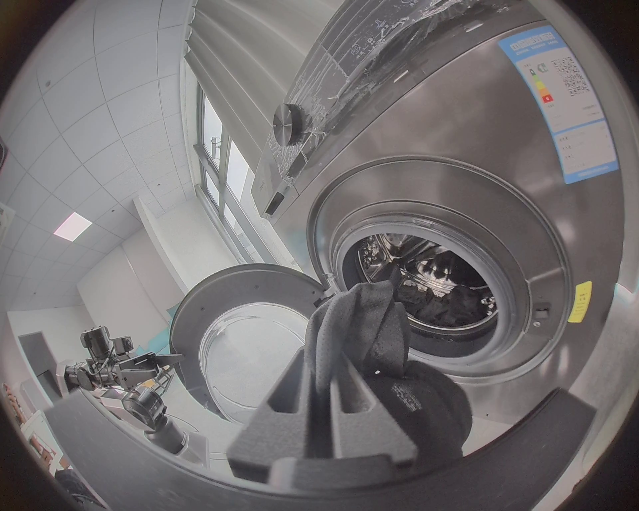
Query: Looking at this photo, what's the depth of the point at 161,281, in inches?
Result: 111.9 in
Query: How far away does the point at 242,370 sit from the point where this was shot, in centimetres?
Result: 31.6 cm
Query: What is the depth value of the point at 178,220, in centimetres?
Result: 308.9 cm
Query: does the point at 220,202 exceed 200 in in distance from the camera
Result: No
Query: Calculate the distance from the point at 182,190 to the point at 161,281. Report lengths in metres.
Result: 1.982 m
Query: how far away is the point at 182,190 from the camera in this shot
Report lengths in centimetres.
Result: 293.4 cm
